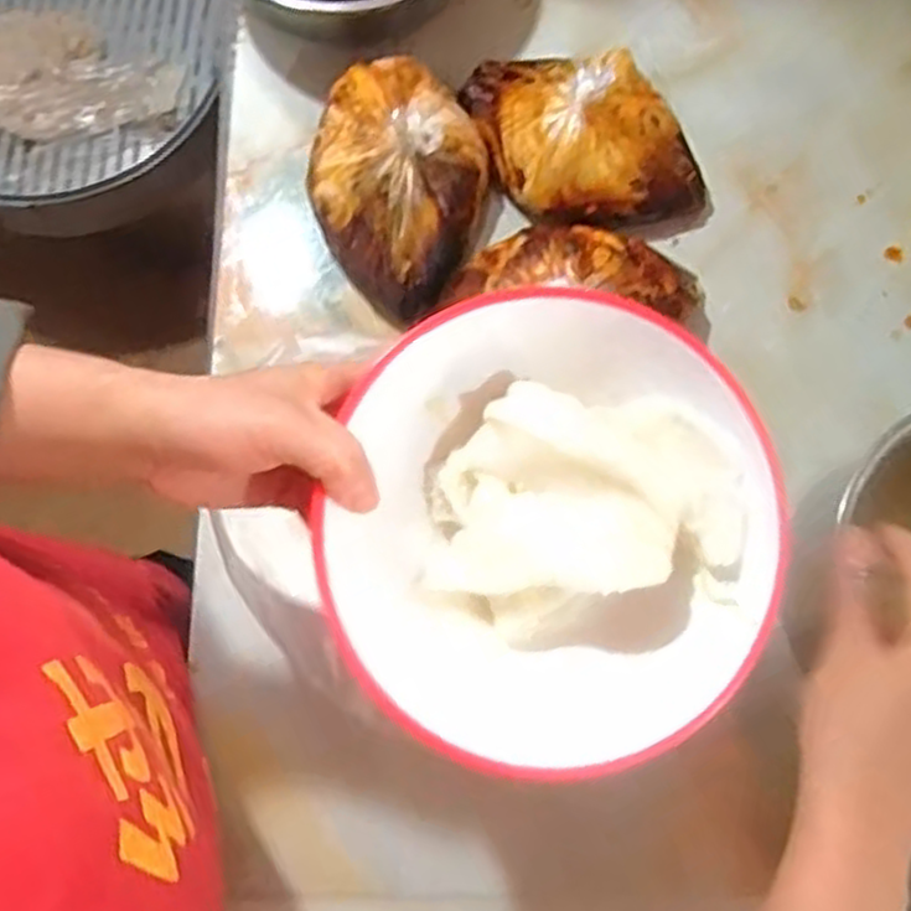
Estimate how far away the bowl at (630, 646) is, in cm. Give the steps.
Edge pixels: (548, 285), (548, 780)
Real span ≈ 21.7 cm
Span in the image = 780 - 285 = 495 px
Focal length ≈ 900 px
Depth = focal length * real span / span in the image = 900 * 21.7 / 495 = 39.5 cm
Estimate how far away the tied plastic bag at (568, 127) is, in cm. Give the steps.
Edge pixels: (460, 89), (707, 204)
Real span ≈ 18.5 cm
Span in the image = sqrt((707 - 460)^2 + (204 - 89)^2) = 272 px
Depth = focal length * real span / span in the image = 900 * 18.5 / 272 = 61.2 cm
